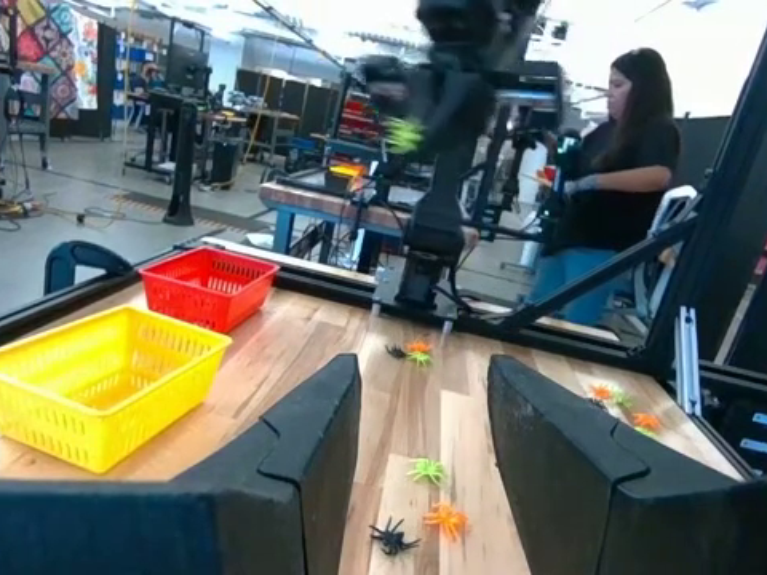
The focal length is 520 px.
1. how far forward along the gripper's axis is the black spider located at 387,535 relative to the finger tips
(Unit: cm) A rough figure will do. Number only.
17
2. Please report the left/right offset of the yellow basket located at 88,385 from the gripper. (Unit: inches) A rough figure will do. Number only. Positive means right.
-10
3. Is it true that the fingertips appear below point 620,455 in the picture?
nope
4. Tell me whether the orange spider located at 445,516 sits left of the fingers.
nope
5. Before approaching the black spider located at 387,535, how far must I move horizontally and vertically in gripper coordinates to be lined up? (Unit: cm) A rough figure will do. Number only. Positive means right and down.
-1, 22
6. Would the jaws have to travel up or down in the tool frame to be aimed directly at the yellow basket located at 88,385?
down
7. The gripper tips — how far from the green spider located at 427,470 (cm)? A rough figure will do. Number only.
34
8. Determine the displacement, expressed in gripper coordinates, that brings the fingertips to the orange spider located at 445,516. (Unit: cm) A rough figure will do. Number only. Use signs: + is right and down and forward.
4, 23, 20
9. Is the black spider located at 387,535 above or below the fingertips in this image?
below
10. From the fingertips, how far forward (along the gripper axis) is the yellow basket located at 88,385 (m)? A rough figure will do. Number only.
0.28
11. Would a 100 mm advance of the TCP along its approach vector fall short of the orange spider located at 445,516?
yep
